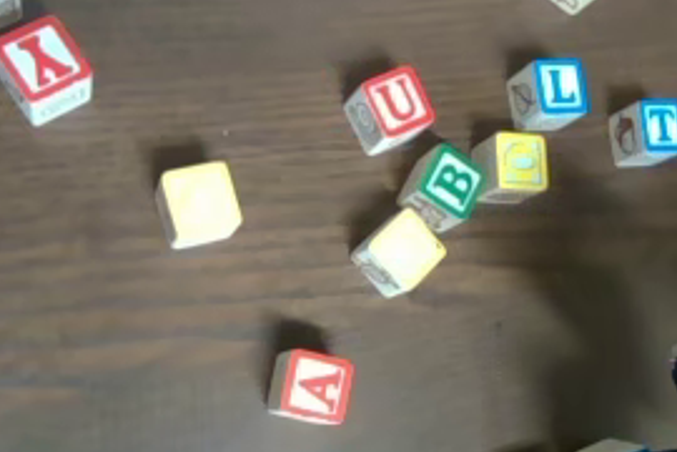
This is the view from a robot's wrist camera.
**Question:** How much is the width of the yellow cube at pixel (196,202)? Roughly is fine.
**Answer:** 3 cm.

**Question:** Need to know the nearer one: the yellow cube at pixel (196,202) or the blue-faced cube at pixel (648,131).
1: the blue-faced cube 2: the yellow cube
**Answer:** 2

